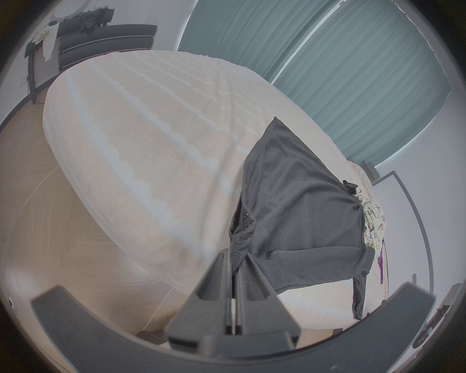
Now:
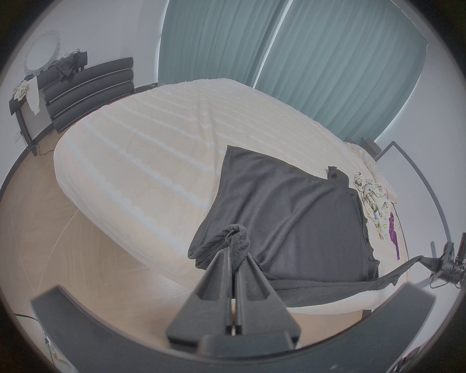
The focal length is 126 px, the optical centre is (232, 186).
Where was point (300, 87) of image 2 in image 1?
[317, 96]
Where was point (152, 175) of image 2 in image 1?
[146, 116]
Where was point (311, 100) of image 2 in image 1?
[324, 111]
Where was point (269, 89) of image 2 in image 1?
[285, 90]
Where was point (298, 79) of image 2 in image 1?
[317, 88]
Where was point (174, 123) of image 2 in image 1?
[188, 80]
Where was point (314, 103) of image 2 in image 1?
[326, 115]
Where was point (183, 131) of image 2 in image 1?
[197, 89]
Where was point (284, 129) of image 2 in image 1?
[299, 126]
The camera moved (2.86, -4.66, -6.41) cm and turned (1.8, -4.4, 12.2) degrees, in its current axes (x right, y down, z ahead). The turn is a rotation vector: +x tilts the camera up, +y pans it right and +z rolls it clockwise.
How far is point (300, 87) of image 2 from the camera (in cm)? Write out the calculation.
In image 1: (317, 96)
Lens distortion: too large to triangulate
Depth by eye ≈ 110.0 cm
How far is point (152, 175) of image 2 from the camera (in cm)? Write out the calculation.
In image 1: (146, 116)
Lens distortion: too large to triangulate
Depth by eye ≈ 22.0 cm
